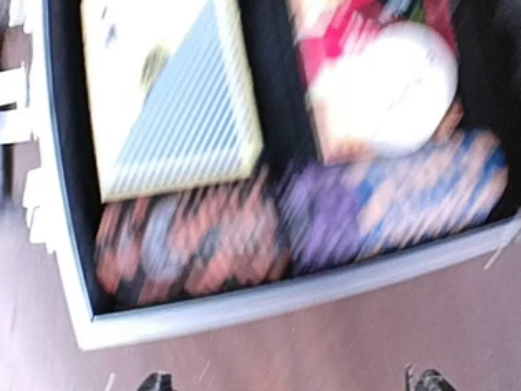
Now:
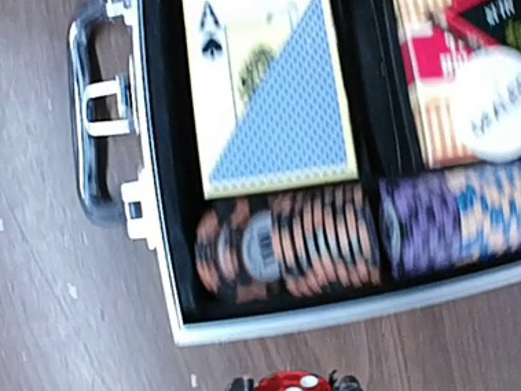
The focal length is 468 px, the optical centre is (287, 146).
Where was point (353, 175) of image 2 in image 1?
[253, 170]
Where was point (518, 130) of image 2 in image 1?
[423, 116]
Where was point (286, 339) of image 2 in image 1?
[198, 339]
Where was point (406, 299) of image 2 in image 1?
[311, 292]
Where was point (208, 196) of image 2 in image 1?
[104, 199]
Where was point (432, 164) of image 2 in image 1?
[334, 157]
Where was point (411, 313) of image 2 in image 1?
[326, 307]
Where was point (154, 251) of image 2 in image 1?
[54, 255]
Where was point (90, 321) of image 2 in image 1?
[1, 329]
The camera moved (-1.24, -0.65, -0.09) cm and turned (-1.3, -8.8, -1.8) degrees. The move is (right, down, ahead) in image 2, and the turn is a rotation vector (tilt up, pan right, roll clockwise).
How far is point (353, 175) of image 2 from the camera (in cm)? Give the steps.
Same point in image 1: (253, 170)
Lens distortion: small
With the camera's turn undone = (253, 170) rotated by (1.3, 8.8, 1.8) degrees = (324, 159)
Parallax in x = 324 − 353 = -29 px
Pixels from centre = 324 − 287 = 37 px
Depth = (focal length × move right − pixels from centre × move ahead) / parallax = (468 × (-1.24) − 37 × (-0.09)) / (-29) = (-580.32 − (-3.33)) / (-29) = -576.99 / (-29) = 19.9 cm
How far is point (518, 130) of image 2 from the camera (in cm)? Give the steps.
Same point in image 1: (423, 116)
Lens distortion: too large to triangulate
Depth by eye ≈ 19.1 cm
